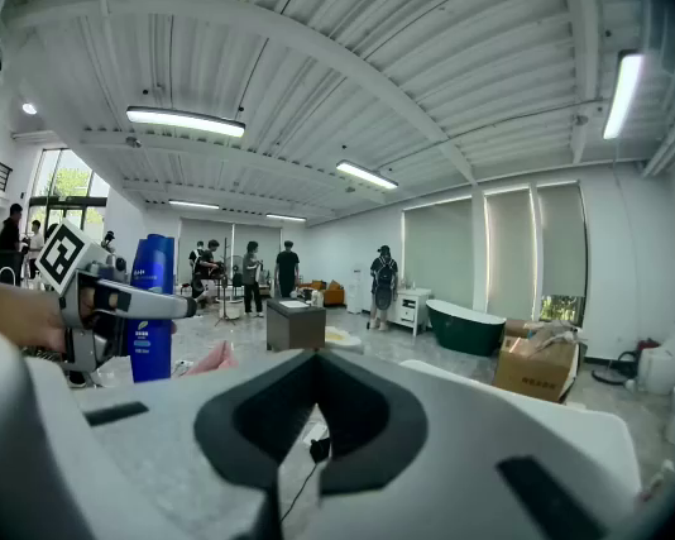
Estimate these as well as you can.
Query: Judging by depth only, is point (274, 243) nearer to the viewer than point (172, 142)?
Result: No.
Query: Is the camera more than 2 m away from point (264, 213)?
Result: Yes.
Query: I'd like the distance from the camera to point (297, 243). No need to be exact.
Result: 6.2 m.
Query: Point (412, 185) — depth? No need to be exact.
Result: 3.5 m.
Query: What's the distance from my viewpoint to point (395, 84)? No need to be exact.
Result: 1.2 m.
Query: So how far is point (274, 243) from point (297, 243)? No need to be exact.
Result: 0.8 m.
